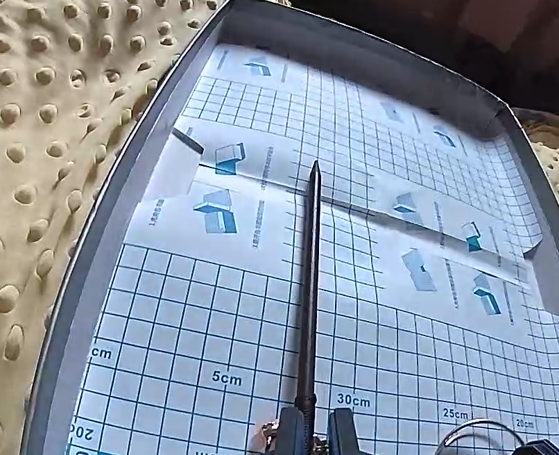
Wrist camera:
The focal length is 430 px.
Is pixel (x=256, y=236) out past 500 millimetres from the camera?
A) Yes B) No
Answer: B)
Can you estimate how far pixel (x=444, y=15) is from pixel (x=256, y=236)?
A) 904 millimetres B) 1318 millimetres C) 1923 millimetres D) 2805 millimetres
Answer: A)
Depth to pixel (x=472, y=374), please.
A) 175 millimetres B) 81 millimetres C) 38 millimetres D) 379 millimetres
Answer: A)
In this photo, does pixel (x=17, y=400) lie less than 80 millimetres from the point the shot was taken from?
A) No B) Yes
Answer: A)
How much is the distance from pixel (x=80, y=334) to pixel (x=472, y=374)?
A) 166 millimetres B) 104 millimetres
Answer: A)
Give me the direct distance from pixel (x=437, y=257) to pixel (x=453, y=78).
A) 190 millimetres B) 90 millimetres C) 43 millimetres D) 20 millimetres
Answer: A)
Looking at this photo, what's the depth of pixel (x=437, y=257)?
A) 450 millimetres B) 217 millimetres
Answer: B)
